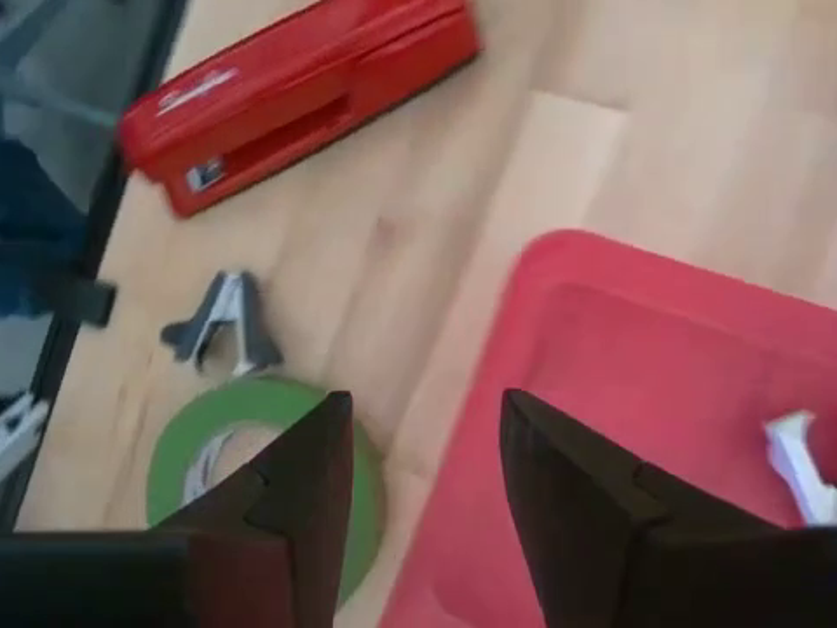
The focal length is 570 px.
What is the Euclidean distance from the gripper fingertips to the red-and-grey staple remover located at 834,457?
I estimate 210 mm.
